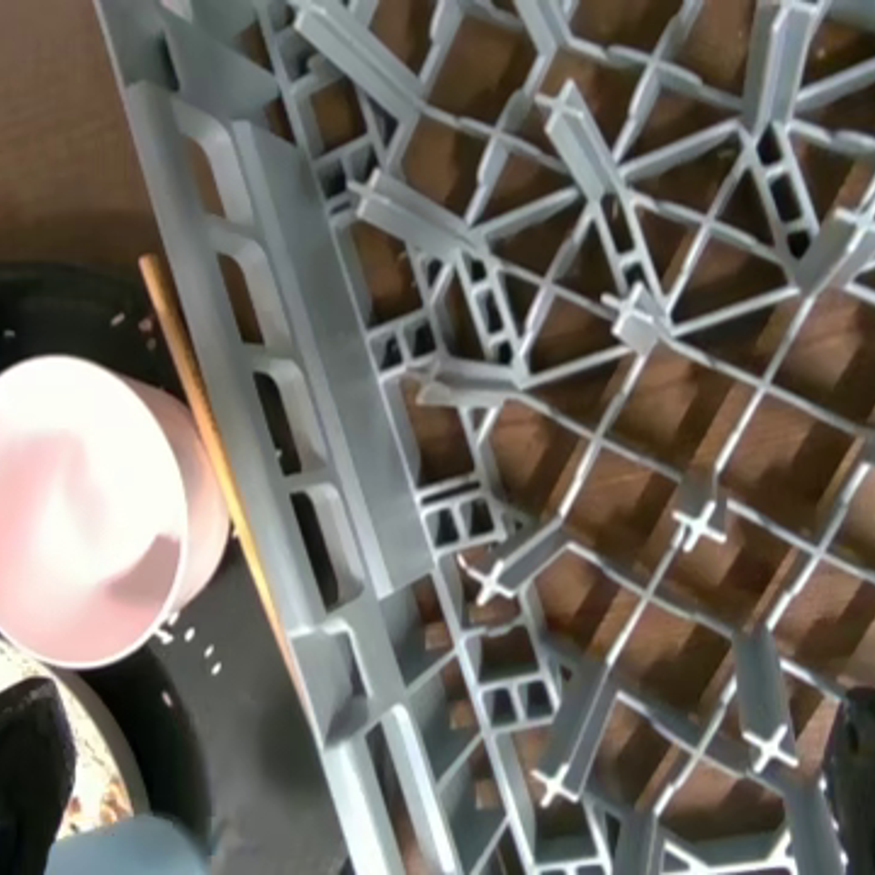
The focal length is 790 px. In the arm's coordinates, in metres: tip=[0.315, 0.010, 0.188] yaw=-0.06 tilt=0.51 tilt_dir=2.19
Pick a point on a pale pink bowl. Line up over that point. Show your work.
Pale pink bowl: pixel (86, 499)
Spot straight below the gripper: (619, 515)
Error right in the picture ~ -0.231 m
Error up in the picture ~ -0.005 m, after correcting for the viewing angle (in raw pixels, the point is above the landing spot)
Picture right, in the arm's axes = (cos(yaw), sin(yaw)) = (cos(-0.06), sin(-0.06)) = (0.998, -0.060)
Picture up, in the arm's axes = (-sin(yaw), cos(yaw)) = (0.060, 0.998)
Move = error right * picture right + error up * picture up = -0.231 * (0.998, -0.060) + (-0.005) * (0.060, 0.998) = (-0.231, 0.009) m
Goal = tip + move = (0.315, 0.010) + (-0.231, 0.009) = (0.084, 0.019) m
Distance to move = sqrt((-0.231)**2 + 0.009**2) = 0.231 m
Lined up to begin with (within 0.02 m)? 0.231 >= 0.02, so no
